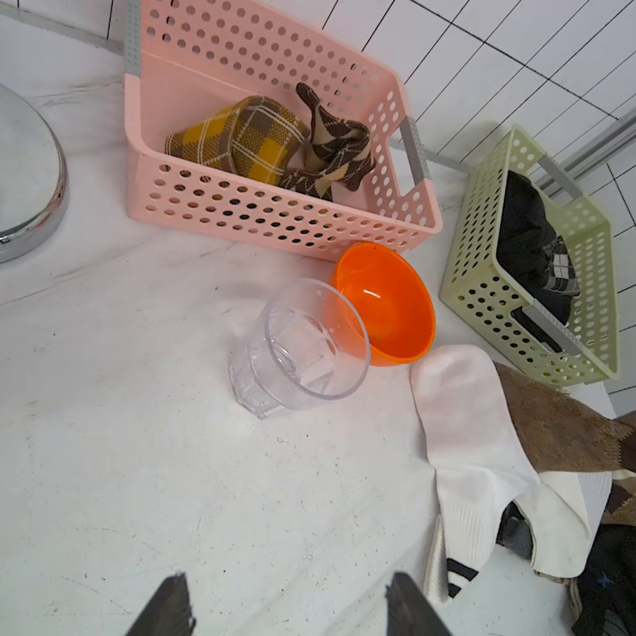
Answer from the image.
Input: Which of the image's two halves, right or left, should you print if you want the brown sock at (571, 439) in the print?
Output: right
Input: For the brown sock at (571, 439) to come early in a sideways sweep across the picture, which side should the sweep start on, left or right?
Output: right
